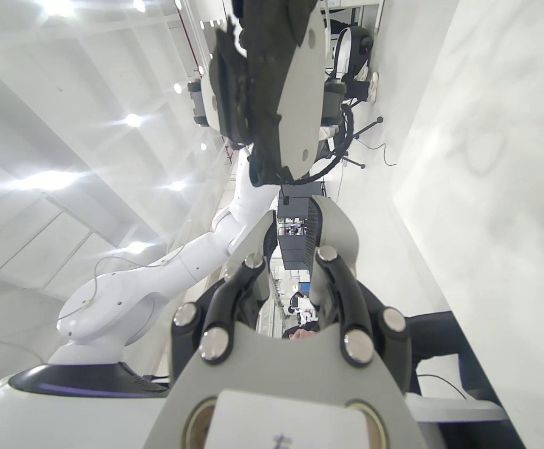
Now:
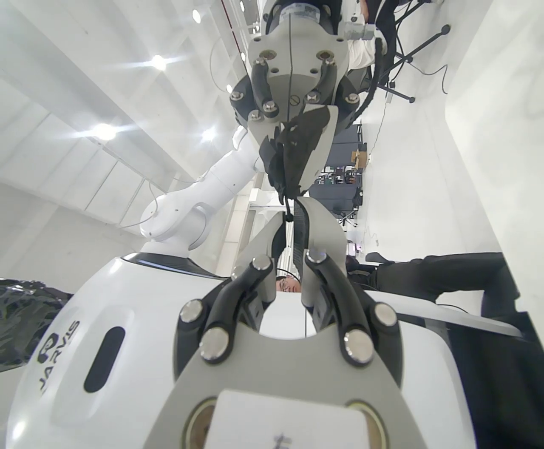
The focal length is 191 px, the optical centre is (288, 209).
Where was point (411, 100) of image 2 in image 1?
[362, 166]
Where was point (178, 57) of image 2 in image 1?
[154, 116]
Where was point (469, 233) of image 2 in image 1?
[430, 286]
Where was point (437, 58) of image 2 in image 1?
[377, 138]
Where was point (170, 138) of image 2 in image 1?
[133, 189]
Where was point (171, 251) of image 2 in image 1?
[96, 356]
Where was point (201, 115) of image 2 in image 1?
[171, 168]
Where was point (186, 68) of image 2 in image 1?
[162, 127]
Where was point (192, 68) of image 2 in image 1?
[168, 127]
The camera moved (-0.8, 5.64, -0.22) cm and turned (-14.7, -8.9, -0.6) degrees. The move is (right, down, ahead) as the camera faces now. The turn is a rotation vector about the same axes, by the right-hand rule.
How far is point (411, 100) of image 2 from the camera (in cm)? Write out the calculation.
Same point in image 1: (362, 166)
Lens distortion: small
Without the rotation = (362, 166) rotated by (14.7, 8.9, 0.6) degrees = (410, 105)
Shift in y = 105 - 100 = 5 px, too small to triangulate
Depth: about 208.4 cm
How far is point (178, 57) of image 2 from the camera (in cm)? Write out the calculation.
Same point in image 1: (154, 116)
Lens distortion: small
Without the rotation = (154, 116) rotated by (14.7, 8.9, 0.6) degrees = (177, 58)
Shift in x = 177 - 178 = -1 px, too small to triangulate
Depth: about 379.1 cm
